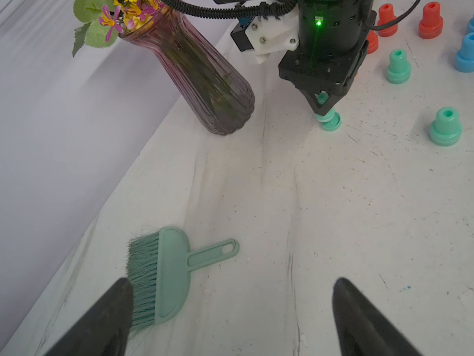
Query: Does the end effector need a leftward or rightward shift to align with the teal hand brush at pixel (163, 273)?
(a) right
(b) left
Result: (b)
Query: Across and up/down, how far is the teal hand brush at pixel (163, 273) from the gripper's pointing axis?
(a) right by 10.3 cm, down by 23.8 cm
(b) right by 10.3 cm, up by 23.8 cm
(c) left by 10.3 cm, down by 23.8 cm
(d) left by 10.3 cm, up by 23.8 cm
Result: (c)
